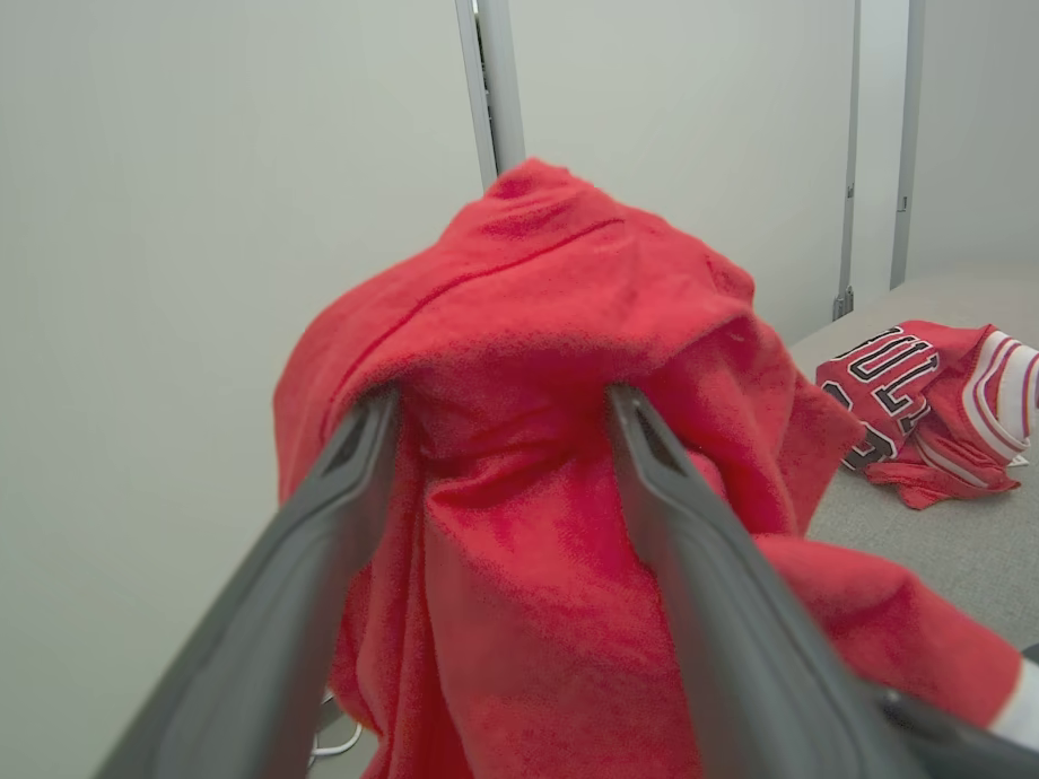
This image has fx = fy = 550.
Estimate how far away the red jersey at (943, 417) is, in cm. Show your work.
True size ≈ 14.8 cm
Opposite edges: (925, 322), (960, 498)
Size in the image = sqrt((960 - 925)^2 + (498 - 322)^2) = 179 px
Distance from the camera = focal length * true size / size in the image = 550 * 14.8 / 179 = 45.5 cm
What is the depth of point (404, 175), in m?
0.649
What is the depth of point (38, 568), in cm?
49.0
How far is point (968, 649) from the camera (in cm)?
8.0
